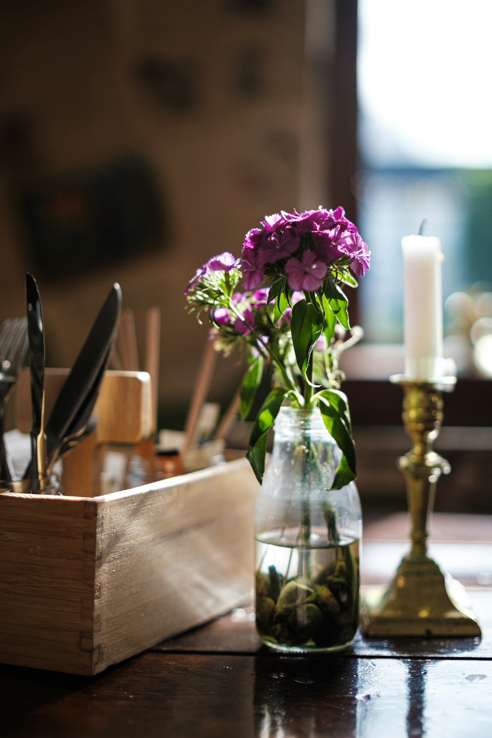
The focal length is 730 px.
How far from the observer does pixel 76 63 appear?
1.79 m

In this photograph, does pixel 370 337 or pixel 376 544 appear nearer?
pixel 376 544

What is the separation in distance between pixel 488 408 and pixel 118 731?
1400 mm

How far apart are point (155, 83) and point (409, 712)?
1.60 metres

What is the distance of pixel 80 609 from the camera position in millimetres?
518

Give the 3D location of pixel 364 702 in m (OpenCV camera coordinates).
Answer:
(0.08, 0.23, 0.49)

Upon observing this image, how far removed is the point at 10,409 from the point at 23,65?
86 cm

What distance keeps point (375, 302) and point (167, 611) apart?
56.0 inches

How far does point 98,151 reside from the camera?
179 centimetres

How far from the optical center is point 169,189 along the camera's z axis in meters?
1.76

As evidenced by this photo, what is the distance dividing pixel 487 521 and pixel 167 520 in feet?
2.17

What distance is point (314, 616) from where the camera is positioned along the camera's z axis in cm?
56

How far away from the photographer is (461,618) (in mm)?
625

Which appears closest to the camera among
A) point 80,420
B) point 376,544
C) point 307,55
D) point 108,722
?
point 108,722

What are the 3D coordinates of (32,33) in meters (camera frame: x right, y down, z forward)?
(-0.53, -0.83, 1.81)

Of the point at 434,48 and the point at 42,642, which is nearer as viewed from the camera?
the point at 42,642

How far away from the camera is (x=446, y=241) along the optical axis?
1951 millimetres

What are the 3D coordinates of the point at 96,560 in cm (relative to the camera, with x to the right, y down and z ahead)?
(-11, 14, 52)

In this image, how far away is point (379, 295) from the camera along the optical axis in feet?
6.30

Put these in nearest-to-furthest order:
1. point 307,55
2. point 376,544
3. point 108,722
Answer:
point 108,722, point 376,544, point 307,55

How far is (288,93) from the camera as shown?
1.70 meters

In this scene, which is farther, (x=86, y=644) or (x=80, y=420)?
(x=80, y=420)

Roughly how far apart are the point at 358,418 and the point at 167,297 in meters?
0.55
